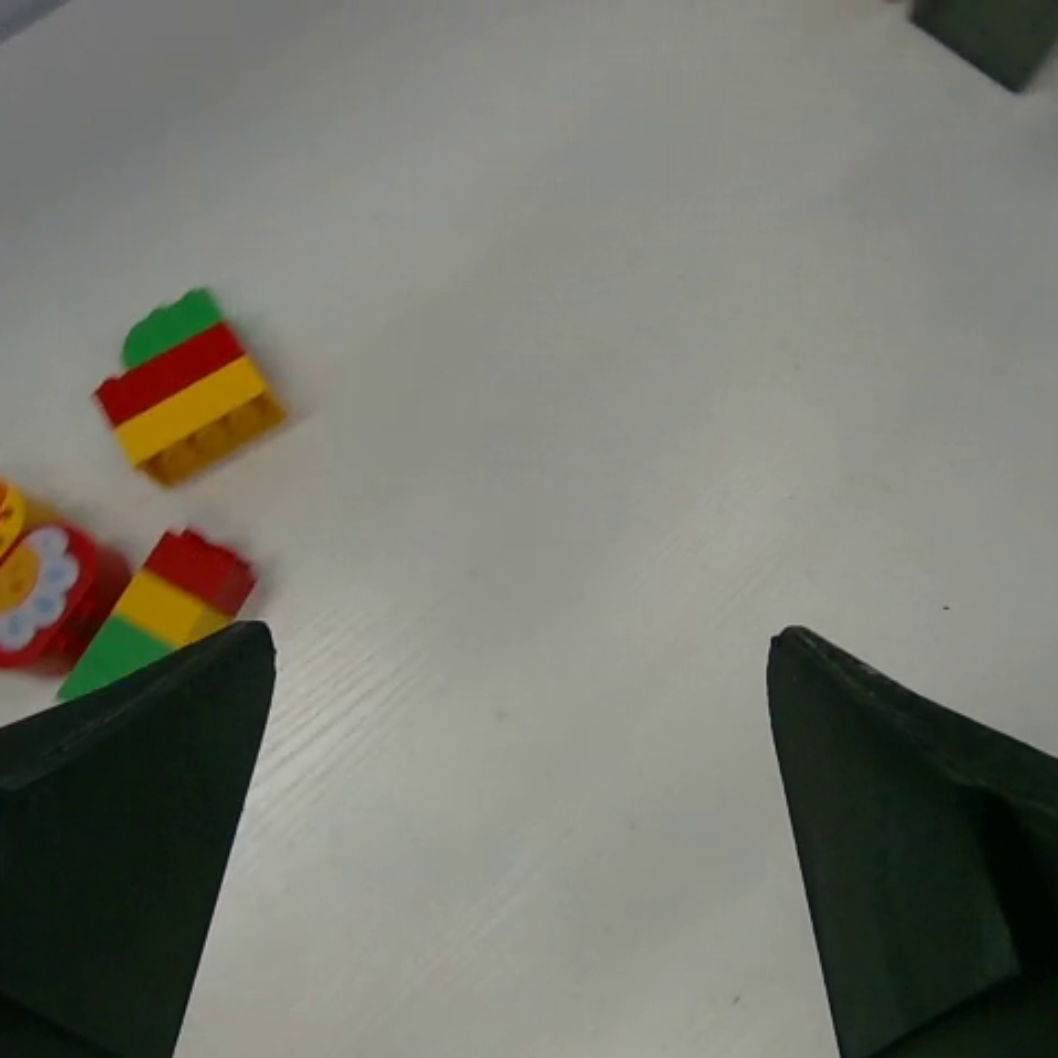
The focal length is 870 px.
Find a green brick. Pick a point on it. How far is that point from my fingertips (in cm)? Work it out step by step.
Where the fingertips would meet: pixel (512, 642), depth ≈ 14.9 cm
Green brick: pixel (168, 325), depth ≈ 36.7 cm
Ahead = object depth - fingertip depth = 36.7 - 14.9 = 21.8 cm
Right of the fingertips ≈ -15.5 cm
Down from the fingertips ≈ -11.0 cm
Straight-line distance = √(ahead² + right² + down²) = √(21.8² + (-15.5)² + (-11.0)²) = 28.9 cm
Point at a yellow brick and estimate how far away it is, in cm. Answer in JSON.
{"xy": [153, 606], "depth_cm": 33.3}
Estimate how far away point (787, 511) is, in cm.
37.5
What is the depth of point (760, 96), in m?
0.44
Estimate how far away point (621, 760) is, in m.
0.35
